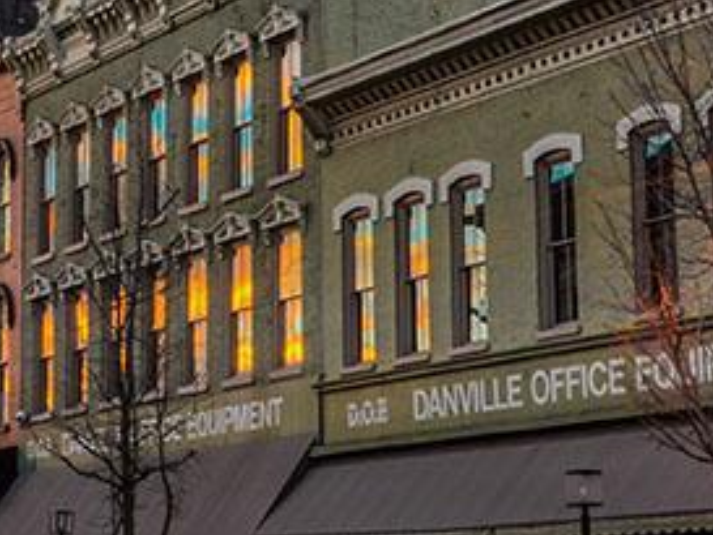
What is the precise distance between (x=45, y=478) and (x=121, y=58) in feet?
27.4

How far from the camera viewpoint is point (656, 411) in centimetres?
2704

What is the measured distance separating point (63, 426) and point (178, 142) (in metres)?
6.04

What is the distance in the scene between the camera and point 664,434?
25916mm

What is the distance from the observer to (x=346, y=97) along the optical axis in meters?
35.1

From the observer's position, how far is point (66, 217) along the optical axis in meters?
43.9

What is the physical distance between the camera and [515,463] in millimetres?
30218

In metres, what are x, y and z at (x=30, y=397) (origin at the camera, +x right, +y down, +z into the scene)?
(-6.58, 2.63, 44.25)

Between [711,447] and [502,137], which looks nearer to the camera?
[711,447]

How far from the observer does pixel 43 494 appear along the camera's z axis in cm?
4254

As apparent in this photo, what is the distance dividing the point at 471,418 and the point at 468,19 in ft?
18.9

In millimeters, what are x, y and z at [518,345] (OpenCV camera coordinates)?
(2244, 1093, 31046)

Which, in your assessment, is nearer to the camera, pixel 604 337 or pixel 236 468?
pixel 604 337

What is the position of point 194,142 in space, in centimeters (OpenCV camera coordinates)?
(-295, -228, 4015)

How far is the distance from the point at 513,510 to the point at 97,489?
1373 cm

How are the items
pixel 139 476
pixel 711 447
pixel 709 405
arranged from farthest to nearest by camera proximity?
pixel 139 476 > pixel 709 405 > pixel 711 447

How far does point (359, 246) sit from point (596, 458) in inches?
302

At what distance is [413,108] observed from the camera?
33793 mm

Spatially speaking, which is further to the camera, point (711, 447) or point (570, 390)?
point (570, 390)

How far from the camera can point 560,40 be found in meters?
30.7

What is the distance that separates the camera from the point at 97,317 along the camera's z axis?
4161 cm

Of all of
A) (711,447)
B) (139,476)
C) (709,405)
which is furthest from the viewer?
(139,476)

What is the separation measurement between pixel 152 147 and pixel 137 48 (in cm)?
203
